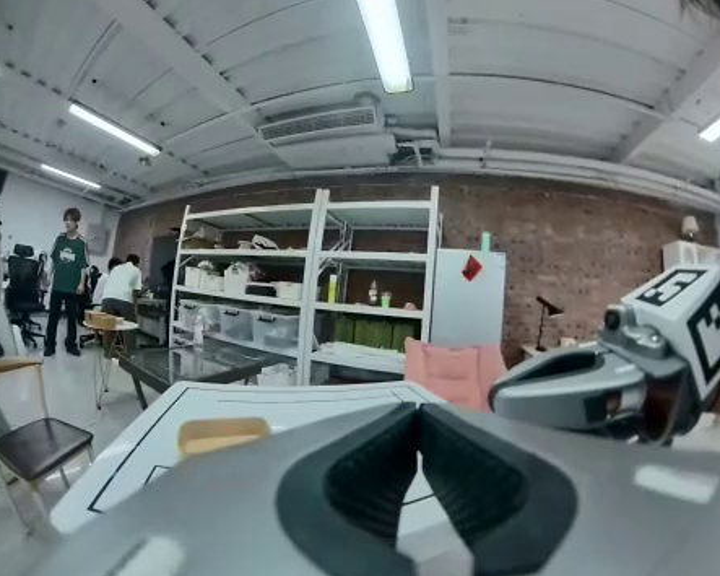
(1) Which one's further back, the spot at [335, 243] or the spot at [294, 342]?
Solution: spot at [335, 243]
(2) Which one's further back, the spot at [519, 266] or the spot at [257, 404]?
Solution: spot at [519, 266]
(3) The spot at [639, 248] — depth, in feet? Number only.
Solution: 5.3
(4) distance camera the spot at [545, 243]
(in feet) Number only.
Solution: 6.8
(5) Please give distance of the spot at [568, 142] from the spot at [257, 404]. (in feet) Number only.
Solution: 11.2
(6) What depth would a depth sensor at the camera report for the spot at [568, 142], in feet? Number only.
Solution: 6.0
